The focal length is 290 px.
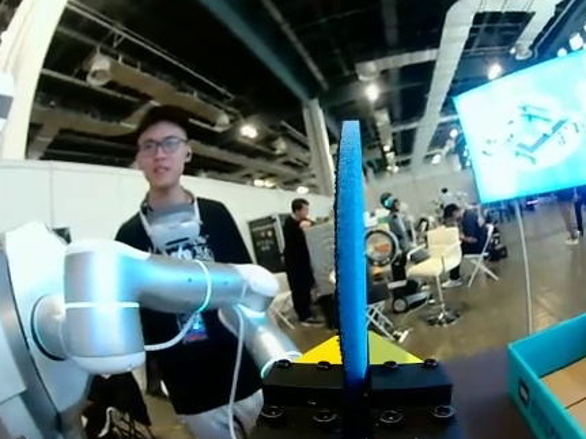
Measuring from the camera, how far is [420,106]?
238.80 inches

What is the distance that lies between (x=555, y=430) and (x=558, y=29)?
7.35 metres

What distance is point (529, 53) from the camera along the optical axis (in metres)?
3.91

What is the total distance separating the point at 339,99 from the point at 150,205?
19.317ft

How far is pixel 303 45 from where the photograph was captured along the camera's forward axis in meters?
4.68

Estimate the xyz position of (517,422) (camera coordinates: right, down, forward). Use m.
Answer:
(0.432, 0.431, 0.341)

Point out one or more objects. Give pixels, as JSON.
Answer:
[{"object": "insole", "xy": [352, 276]}]

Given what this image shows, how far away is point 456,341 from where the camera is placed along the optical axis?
2059 millimetres

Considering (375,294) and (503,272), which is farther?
(503,272)

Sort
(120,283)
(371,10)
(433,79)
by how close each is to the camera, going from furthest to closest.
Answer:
(433,79) → (371,10) → (120,283)

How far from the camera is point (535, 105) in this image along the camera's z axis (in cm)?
92.4

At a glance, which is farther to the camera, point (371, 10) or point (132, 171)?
point (371, 10)

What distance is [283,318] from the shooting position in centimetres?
384.7

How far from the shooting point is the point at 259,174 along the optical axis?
7.06 meters

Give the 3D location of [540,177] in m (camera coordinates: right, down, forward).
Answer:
(1.154, -0.220, 0.976)

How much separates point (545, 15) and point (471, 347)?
6244 mm

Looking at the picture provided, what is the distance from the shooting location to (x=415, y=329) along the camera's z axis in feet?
8.57

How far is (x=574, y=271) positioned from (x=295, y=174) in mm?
6129
